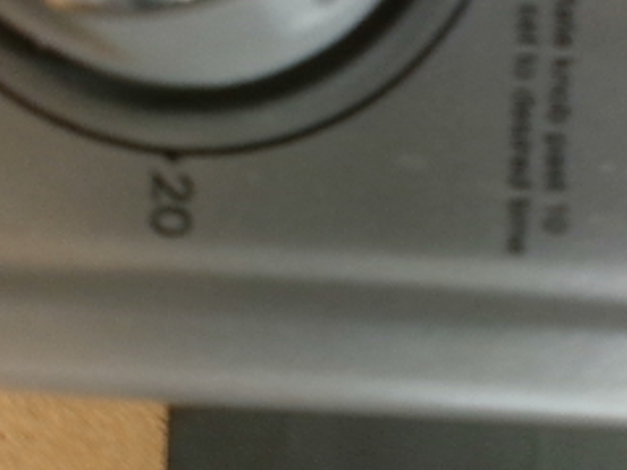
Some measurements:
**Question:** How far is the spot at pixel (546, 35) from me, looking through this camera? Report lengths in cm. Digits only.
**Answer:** 5.4

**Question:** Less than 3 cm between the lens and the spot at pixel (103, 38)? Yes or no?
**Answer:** No

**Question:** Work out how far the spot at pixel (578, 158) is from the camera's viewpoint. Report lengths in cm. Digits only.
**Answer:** 5.4

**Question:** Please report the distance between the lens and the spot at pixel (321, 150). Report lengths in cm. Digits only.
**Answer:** 5.4

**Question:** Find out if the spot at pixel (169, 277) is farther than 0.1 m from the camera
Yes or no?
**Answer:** No

